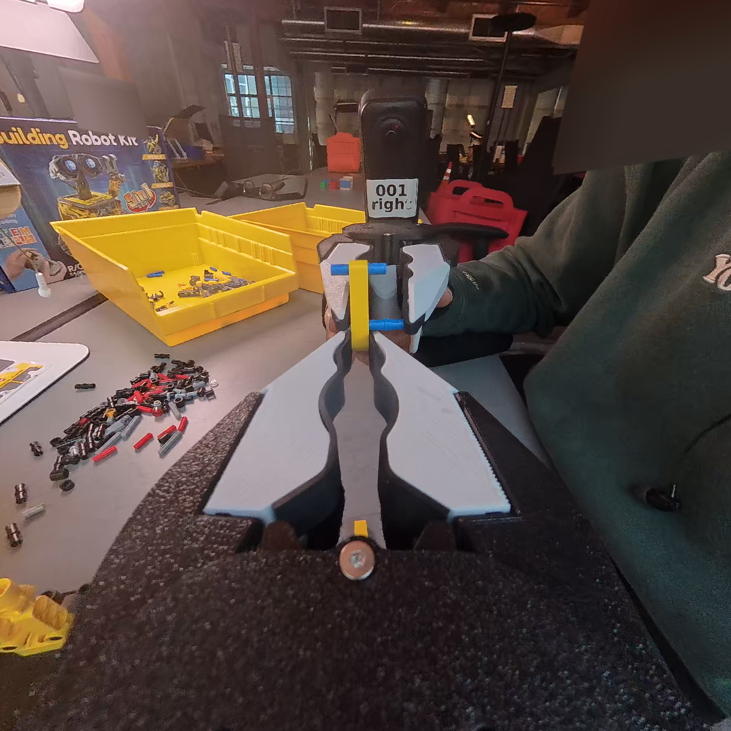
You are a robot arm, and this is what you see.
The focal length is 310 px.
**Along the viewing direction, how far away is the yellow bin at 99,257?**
356 mm

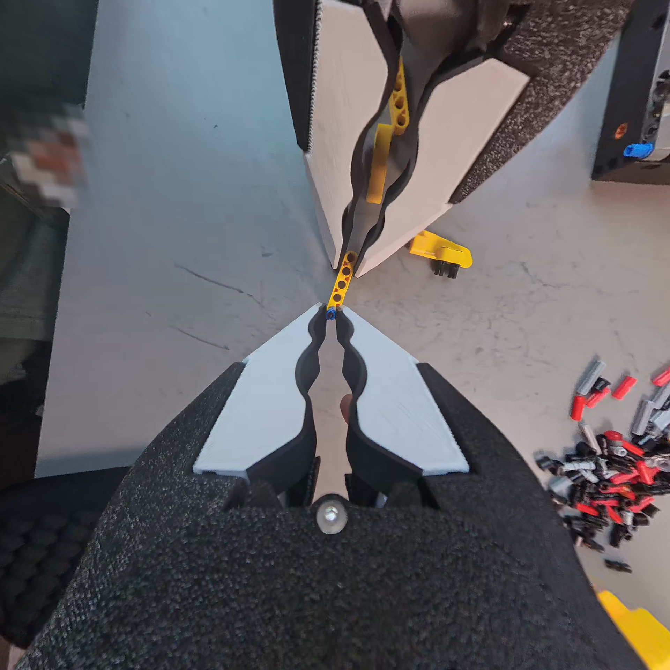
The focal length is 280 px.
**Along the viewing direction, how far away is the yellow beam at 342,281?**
163 mm

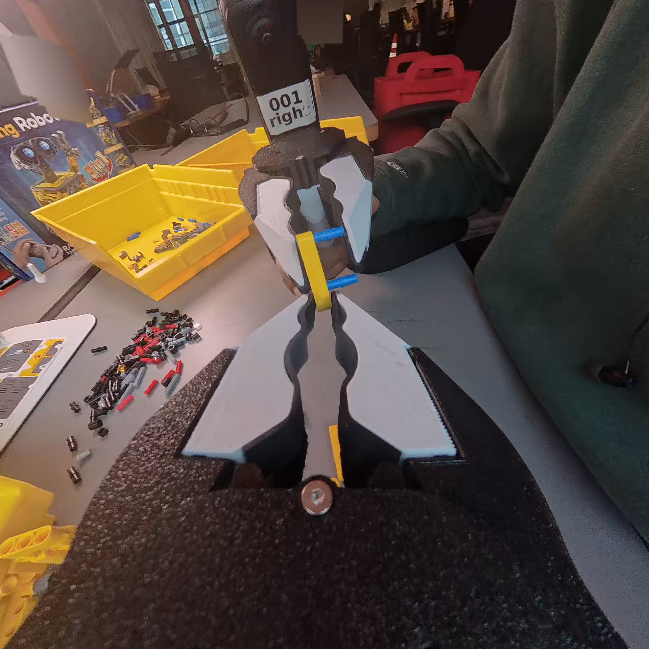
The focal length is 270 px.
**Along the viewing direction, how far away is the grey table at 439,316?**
279 mm

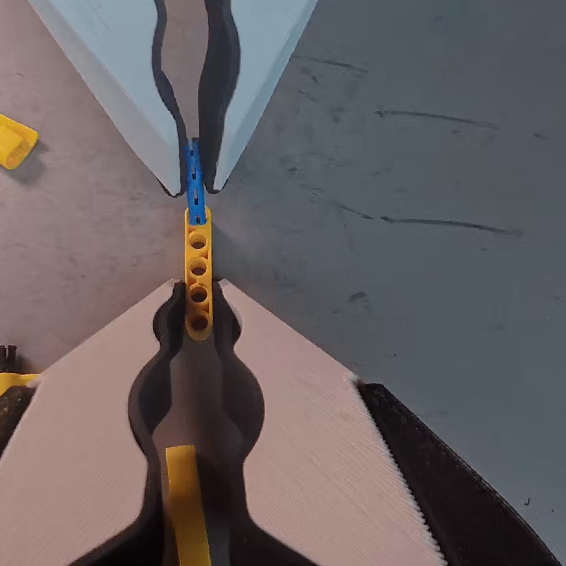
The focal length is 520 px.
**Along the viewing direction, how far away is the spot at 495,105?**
190 mm

